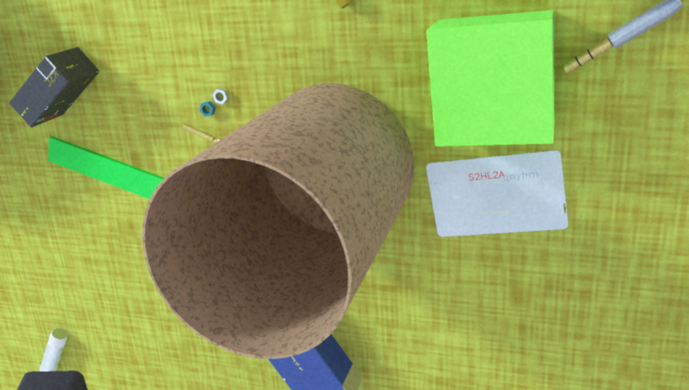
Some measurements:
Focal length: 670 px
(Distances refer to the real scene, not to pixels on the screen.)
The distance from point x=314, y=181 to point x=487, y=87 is 13 centimetres.
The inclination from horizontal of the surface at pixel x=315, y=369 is 0°.
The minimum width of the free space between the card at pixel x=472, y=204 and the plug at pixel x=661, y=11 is 5 centimetres.
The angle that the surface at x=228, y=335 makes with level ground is 90°.
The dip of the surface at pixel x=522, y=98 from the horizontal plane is 0°.
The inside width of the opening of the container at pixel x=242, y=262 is 11 centimetres.
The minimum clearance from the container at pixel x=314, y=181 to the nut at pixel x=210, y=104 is 4 centimetres.
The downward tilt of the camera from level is 62°.
